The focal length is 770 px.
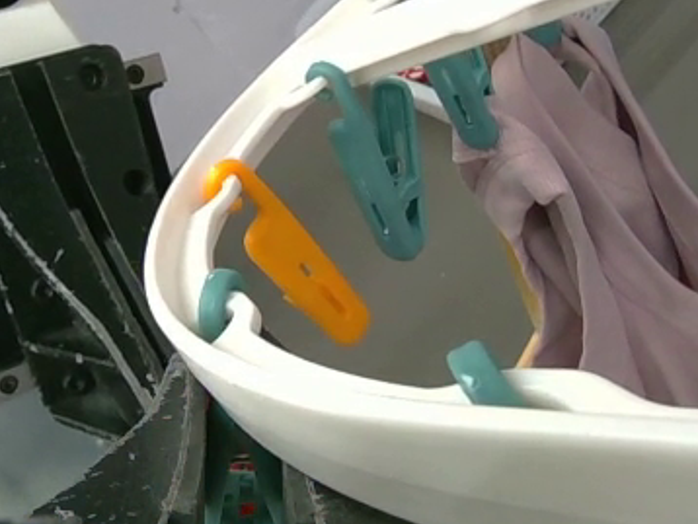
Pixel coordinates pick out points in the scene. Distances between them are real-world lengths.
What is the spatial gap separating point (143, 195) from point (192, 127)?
0.808 metres

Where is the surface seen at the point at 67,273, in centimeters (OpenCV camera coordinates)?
(-7.1, 0.3, 18.7)

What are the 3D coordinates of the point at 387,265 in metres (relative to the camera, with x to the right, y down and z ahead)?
(0.034, 0.004, 0.727)

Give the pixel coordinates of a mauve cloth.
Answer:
(605, 224)

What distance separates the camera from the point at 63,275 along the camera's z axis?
186 millimetres

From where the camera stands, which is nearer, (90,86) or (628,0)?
(90,86)

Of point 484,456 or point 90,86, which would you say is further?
point 90,86

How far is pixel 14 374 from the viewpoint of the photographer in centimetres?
22.1

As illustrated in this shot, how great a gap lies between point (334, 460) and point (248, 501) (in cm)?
3.8

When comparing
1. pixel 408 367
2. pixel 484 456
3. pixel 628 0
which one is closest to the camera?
pixel 484 456

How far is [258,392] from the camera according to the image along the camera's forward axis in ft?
0.351

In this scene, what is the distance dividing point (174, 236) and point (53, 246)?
2.12 inches

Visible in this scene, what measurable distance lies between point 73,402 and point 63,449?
0.622 metres

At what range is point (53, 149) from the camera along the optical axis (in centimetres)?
20.5

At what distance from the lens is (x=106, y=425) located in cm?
20.2

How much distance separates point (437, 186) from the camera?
75.3 centimetres

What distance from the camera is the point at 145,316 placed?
0.187 m

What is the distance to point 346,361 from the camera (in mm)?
691
